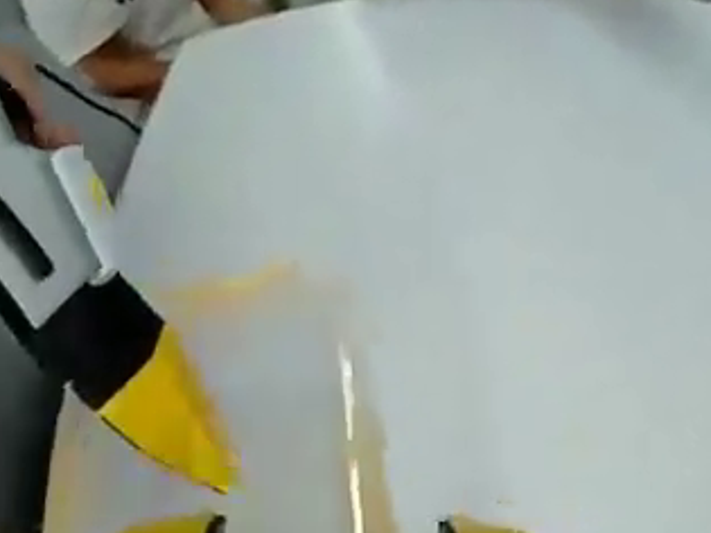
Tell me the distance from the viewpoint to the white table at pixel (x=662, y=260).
The camera is 24.4 centimeters from the white table at pixel (x=662, y=260).
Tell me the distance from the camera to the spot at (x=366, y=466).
The depth is 19.7 centimeters.
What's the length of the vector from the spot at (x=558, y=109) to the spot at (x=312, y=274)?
I get 23.8 centimeters.
